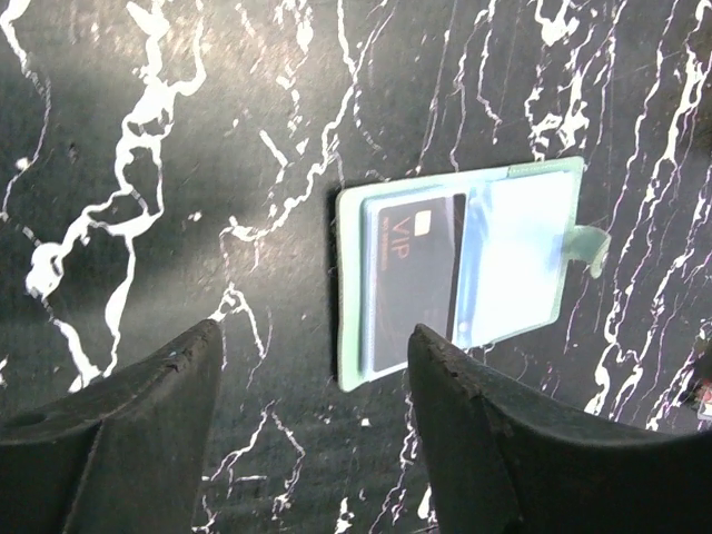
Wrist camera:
Prompt: Looking at this photo, would you say the spot at pixel <303, 376> is nearer to the camera than the spot at pixel <660, 244>? (Y/N)
Response: Y

Prompt: Let me check the distance from the spot at pixel <569, 333> to the spot at pixel <471, 213>. Answer in m. Tell me briefly.
Response: Straight line: 0.144 metres.

Prompt: Any idea how far the spot at pixel <660, 244> is from the spot at pixel <306, 363>? Answer in m. Tell me briefly.
Response: Estimated: 0.276 metres.

Prompt: Could you tell me how far apart the spot at pixel <411, 141> and the spot at pixel <597, 61> really are? Answer in m. Tell me briefly.
Response: It comes to 0.124 metres.

Prompt: Which is the closer of the two, the spot at pixel <569, 333> or the spot at pixel <306, 363>? Tell me briefly.
Response: Pretty sure it's the spot at pixel <306, 363>.

Prompt: How far is the spot at pixel <597, 61> from me, looking through this camera? Answer in m. Tell me briefly.
Response: Roughly 0.267 metres from the viewpoint.

